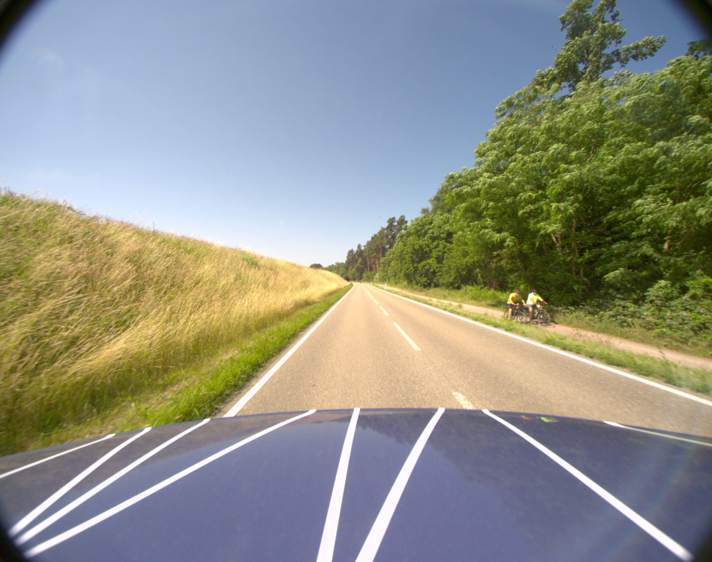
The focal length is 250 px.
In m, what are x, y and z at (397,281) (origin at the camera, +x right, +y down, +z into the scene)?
(11.83, -0.71, 73.79)

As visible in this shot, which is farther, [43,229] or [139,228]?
[139,228]

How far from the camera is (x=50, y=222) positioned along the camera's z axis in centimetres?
709

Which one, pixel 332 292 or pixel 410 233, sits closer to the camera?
pixel 332 292

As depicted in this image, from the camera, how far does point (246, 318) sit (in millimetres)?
9084

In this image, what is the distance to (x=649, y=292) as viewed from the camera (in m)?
9.50

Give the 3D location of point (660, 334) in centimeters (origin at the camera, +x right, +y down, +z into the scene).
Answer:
(1016, 172, 838)

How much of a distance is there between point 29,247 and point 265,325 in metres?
6.08

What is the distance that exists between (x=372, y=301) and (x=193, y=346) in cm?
1579

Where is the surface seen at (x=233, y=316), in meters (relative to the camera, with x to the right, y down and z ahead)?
(-3.98, 1.05, 8.05)

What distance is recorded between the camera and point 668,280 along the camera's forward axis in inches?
387

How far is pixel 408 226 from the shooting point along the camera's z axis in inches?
1729

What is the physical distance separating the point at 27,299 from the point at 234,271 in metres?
10.6

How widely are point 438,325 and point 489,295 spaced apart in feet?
61.2

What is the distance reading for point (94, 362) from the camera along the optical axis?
13.3ft

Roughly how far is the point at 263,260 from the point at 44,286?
67.6 ft

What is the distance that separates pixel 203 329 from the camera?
278 inches

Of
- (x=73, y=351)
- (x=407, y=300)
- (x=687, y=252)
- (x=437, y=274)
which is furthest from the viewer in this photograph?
(x=437, y=274)

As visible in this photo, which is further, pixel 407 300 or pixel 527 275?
pixel 407 300

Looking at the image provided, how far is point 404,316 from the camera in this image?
1158 centimetres

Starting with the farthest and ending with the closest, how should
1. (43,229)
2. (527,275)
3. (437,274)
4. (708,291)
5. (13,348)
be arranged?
(437,274), (527,275), (708,291), (43,229), (13,348)

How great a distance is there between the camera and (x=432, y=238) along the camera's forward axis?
37.2 meters

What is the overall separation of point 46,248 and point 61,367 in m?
4.95
